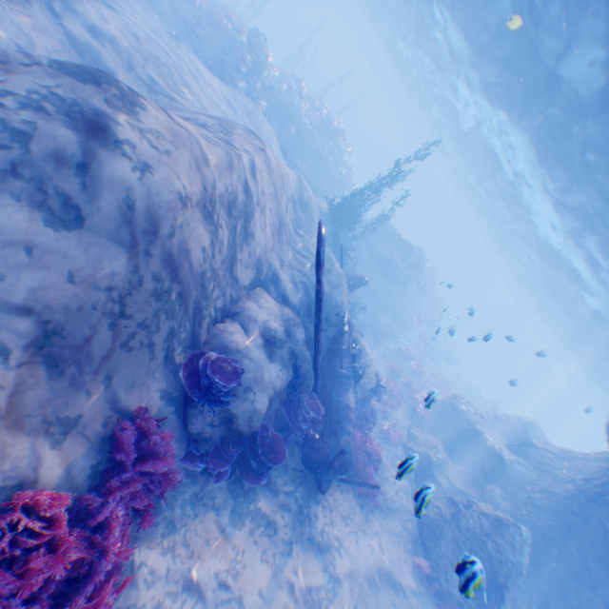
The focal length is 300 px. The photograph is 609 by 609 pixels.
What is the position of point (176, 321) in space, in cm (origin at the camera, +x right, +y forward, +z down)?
(-231, 550, 30)

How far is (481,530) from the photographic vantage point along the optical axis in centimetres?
1080

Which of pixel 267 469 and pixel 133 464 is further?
pixel 267 469

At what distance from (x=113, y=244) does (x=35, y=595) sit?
12.8 ft

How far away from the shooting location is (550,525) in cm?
1166

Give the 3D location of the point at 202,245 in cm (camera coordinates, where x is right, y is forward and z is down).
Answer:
(-190, 567, -109)

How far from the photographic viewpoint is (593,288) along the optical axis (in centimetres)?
2050

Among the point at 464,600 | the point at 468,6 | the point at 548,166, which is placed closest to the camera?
the point at 464,600

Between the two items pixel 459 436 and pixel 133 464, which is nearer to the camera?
pixel 133 464

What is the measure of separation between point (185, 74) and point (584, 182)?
61.2ft

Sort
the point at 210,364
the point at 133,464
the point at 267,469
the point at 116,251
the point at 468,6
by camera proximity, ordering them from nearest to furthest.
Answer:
the point at 116,251 < the point at 133,464 < the point at 210,364 < the point at 267,469 < the point at 468,6

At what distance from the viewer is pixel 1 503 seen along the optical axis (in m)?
3.21

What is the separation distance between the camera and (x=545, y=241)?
23703 mm

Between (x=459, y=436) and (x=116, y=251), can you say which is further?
(x=459, y=436)

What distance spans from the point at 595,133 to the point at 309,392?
1483cm

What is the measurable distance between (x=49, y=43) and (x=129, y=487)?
10502 millimetres

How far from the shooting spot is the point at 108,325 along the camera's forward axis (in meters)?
4.25

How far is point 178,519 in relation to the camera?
5.57m

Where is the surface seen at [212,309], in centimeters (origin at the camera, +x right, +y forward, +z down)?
(-211, 701, 12)

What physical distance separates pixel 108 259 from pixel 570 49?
628 inches

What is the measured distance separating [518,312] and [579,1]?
208 feet

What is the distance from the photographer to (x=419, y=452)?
1562 cm

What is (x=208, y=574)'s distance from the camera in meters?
5.67
